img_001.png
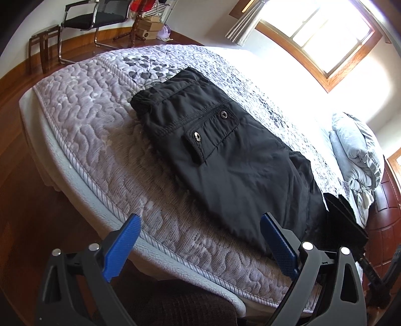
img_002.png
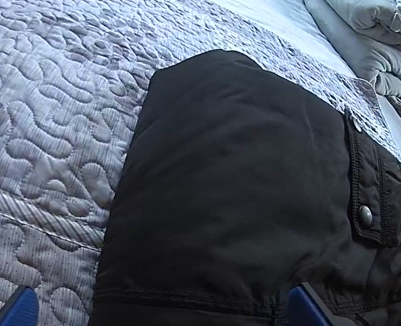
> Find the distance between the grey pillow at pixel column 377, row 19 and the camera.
89.2 centimetres
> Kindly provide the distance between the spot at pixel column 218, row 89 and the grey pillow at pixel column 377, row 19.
100.5 centimetres
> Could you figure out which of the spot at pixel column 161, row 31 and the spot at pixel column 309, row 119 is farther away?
the spot at pixel column 161, row 31
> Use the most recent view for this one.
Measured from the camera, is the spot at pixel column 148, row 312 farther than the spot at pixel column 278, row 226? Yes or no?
no
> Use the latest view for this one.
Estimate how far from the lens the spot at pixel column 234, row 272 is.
15.3 centimetres
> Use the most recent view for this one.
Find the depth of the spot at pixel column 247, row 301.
14.8 centimetres
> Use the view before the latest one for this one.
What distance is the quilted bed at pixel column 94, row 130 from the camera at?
16.7 centimetres
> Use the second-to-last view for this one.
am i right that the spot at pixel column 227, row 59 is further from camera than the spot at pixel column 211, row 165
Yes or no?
yes
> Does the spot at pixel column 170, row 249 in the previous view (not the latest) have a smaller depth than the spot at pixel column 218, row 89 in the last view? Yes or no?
yes
